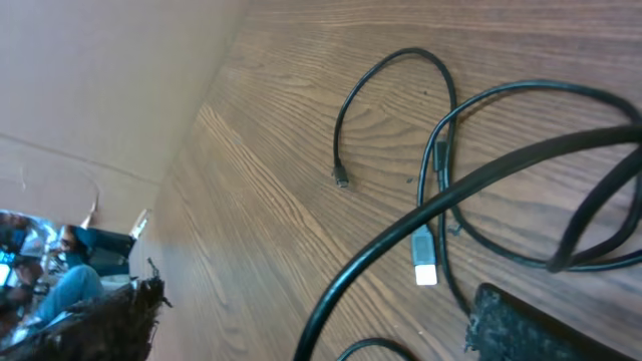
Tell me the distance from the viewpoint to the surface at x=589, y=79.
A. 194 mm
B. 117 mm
A
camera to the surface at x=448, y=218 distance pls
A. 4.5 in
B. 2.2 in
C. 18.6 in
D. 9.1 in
D
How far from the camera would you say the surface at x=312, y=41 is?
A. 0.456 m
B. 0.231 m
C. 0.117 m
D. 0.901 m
A
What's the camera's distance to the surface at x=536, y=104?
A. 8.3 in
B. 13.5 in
A
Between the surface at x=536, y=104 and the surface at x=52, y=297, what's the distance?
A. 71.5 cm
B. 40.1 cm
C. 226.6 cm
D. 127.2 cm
C
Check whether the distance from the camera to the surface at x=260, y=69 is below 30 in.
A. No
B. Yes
B
